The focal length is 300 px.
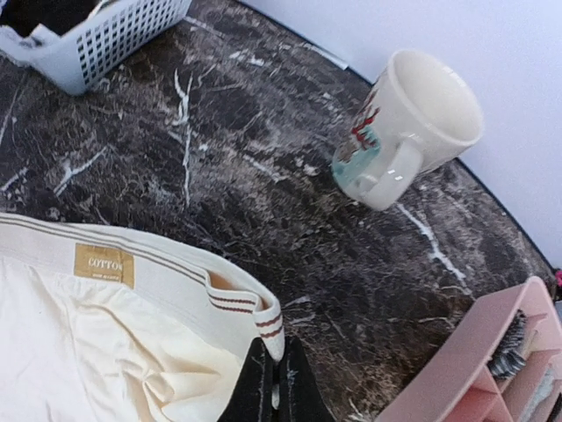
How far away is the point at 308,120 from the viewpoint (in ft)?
1.060

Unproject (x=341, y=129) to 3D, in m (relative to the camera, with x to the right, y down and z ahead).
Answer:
(0.078, -0.093, 0.330)

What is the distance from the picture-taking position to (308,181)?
0.297 meters

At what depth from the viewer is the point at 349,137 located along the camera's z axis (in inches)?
10.03

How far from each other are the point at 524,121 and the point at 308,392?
40.9cm

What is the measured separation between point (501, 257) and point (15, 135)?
622 millimetres

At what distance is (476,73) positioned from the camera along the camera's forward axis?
28.4cm

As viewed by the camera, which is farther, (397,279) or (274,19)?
(274,19)

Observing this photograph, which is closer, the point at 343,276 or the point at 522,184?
the point at 343,276

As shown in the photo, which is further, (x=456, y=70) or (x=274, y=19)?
(x=274, y=19)

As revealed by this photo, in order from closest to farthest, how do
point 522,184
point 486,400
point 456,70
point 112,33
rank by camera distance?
point 486,400 < point 112,33 < point 456,70 < point 522,184

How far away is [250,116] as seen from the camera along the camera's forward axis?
1.013 ft

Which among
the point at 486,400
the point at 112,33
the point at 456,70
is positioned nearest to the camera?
the point at 486,400

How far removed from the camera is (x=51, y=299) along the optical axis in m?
0.202

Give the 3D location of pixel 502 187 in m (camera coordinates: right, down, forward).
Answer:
(0.352, -0.036, 0.368)

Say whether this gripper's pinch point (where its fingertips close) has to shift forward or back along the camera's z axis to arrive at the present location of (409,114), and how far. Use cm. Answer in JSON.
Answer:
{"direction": "forward", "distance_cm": 8.2}

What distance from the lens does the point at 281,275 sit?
10.17 inches

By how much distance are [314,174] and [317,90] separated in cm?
11.9

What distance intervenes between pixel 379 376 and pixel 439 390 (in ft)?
0.207

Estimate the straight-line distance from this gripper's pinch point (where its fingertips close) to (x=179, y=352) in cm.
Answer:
14.4

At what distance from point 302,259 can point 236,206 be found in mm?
77

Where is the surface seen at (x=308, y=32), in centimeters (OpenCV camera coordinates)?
(5.3, -26.5, 39.2)

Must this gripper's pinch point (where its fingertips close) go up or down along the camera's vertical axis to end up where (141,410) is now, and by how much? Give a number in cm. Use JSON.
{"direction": "down", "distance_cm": 10.7}

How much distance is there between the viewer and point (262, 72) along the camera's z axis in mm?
336

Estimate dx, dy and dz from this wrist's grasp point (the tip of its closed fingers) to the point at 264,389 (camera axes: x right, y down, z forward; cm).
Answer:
(-0.3, -0.4, -2.3)

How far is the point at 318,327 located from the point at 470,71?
13.50 inches

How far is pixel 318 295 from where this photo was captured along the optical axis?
0.259 meters
